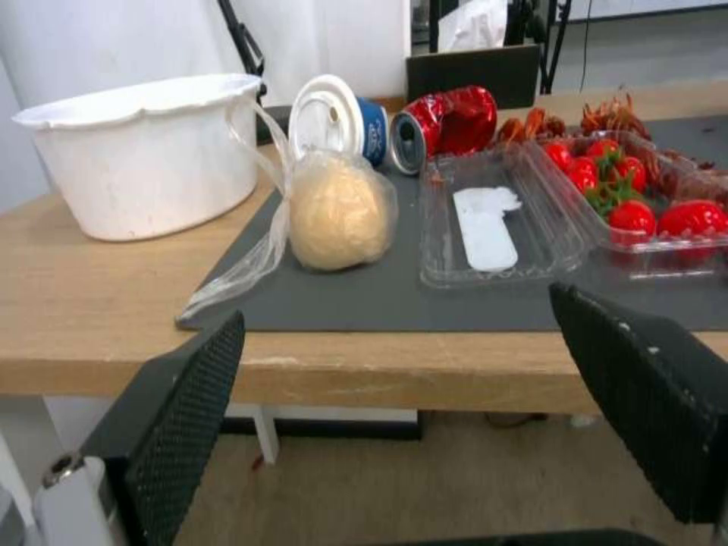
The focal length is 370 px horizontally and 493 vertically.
How wide must the gripper open to fit around the pale dough-like ball at [340, 207]?
It measures about 2.9in.

Camera distance of the pale dough-like ball at [340, 207]?
Roughly 10.4in from the viewpoint.

Looking at this photo, what's the depth of the crushed red can at [451, 122]?
It's about 16.7in away.

